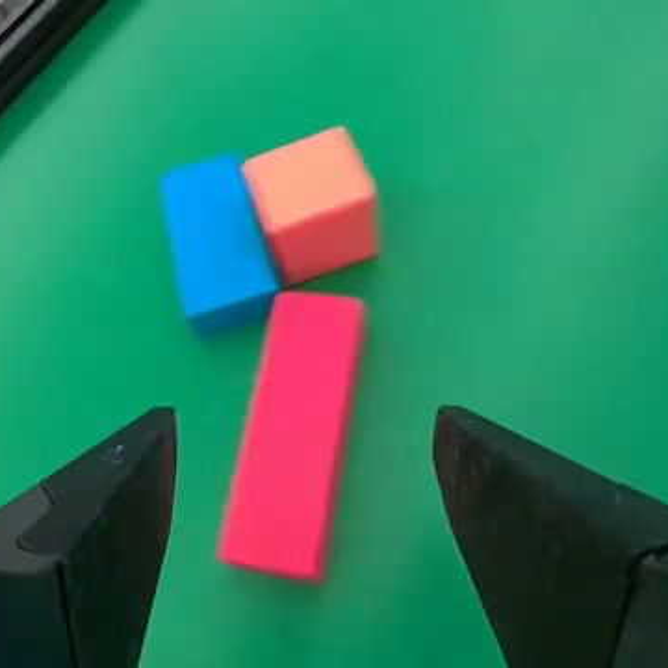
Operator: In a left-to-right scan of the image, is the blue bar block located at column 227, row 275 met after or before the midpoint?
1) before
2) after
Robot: 1
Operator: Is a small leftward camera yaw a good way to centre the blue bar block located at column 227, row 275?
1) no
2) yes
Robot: 2
